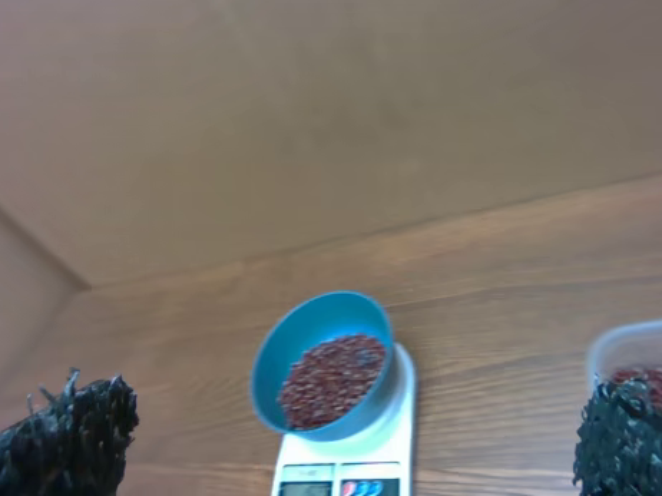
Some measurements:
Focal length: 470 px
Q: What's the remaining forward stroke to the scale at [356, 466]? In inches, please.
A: Approx. 10.4 inches
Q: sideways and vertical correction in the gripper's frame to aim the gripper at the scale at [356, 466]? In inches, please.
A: 0.4 inches left / 13.5 inches down
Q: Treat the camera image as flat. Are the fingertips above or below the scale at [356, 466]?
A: Above
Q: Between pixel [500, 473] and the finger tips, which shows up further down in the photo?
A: Pixel [500, 473]
